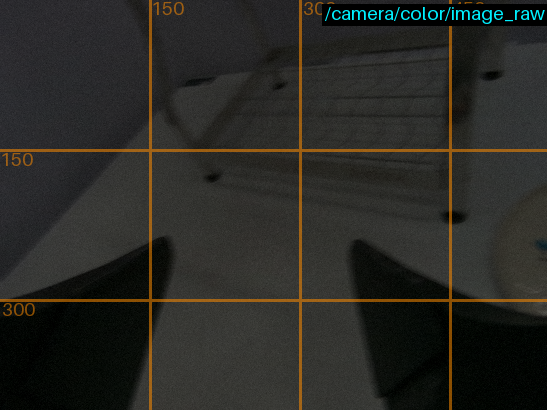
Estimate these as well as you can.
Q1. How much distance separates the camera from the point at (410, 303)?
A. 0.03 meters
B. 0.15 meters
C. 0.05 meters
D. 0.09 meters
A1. D

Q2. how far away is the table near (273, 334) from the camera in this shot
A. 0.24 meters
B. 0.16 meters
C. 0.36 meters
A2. C

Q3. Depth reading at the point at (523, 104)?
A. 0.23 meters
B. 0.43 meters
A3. B

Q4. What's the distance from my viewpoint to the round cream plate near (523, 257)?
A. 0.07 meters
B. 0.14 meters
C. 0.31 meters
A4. C

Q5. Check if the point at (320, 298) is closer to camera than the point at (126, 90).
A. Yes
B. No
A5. A

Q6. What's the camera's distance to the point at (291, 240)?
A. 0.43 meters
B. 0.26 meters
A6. A

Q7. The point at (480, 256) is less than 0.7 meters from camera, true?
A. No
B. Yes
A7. B

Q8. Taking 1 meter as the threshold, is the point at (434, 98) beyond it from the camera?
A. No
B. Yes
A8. A

